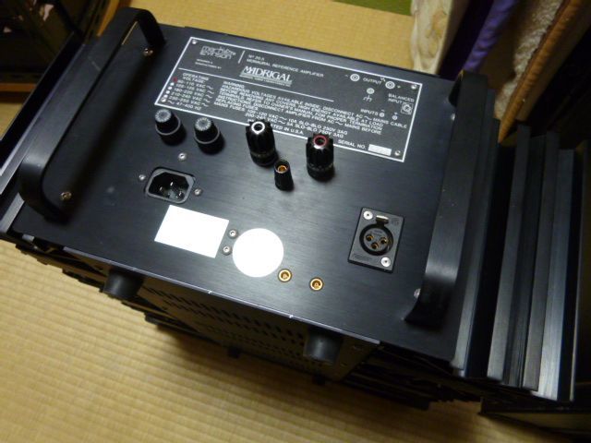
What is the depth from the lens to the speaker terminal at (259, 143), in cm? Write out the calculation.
Edge pixels: (256, 119), (266, 166)
Real span across the line of sight ≈ 3.0 cm
Apparent span = √((266 − 256)² + (166 − 119)²) = 48 px
Focal length ≈ 410 px
Distance from the camera = focal length × real span / apparent span = 410 × 3.0 / 48 = 25.6 cm
